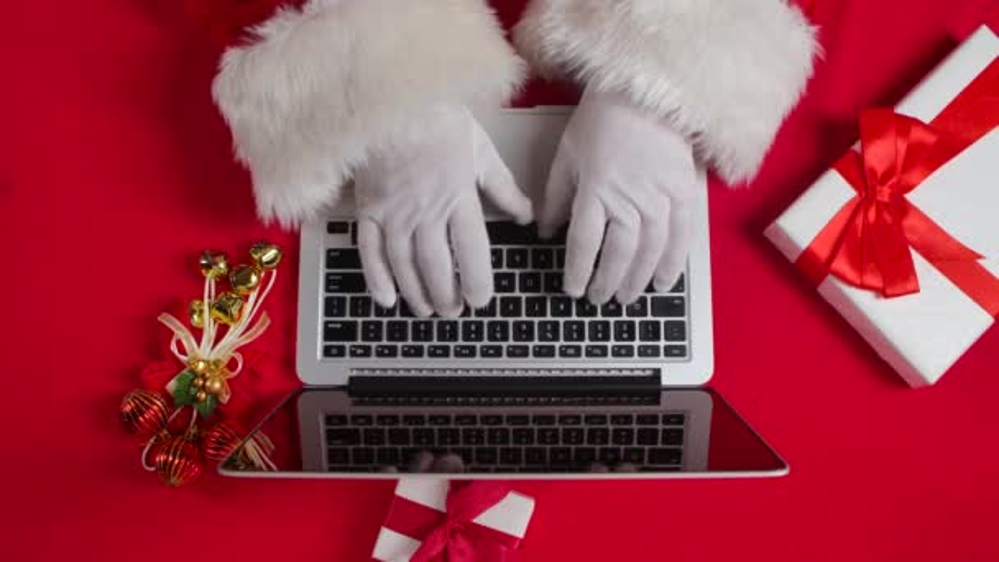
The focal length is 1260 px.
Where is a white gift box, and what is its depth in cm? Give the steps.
Position in the image: (940, 199)
Endpoints: (891, 363), (976, 32)
Size in pixels = sqrt((976 - 891)^2 + (363 - 32)^2) = 342 px
Actual size: about 25.1 cm
Depth = focal length * actual size / size in pixels = 1260 * 25.1 / 342 = 92.5 cm
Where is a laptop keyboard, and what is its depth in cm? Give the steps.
Position in the image: (503, 317)
Endpoints: (326, 304), (687, 324)
Size in pixels = sqrt((687 - 326)^2 + (324 - 304)^2) = 362 px
Actual size: about 26.5 cm
Depth = focal length * actual size / size in pixels = 1260 * 26.5 / 362 = 92.2 cm
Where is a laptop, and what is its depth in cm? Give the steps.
Position in the image: (501, 363)
Endpoints: (299, 363), (713, 363)
Size in pixels = 713 - 299 = 414 px
Actual size: about 30.0 cm
Depth = focal length * actual size / size in pixels = 1260 * 30.0 / 414 = 91.3 cm
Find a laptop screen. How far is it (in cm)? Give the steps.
Position in the image: (506, 437)
Endpoints: (220, 467), (758, 437)
Size in pixels = sqrt((758 - 220)^2 + (467 - 437)^2) = 539 px
Actual size: about 36.4 cm
Depth = focal length * actual size / size in pixels = 1260 * 36.4 / 539 = 85.1 cm
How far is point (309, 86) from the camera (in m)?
0.838
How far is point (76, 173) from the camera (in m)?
0.999
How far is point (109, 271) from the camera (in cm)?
97.8
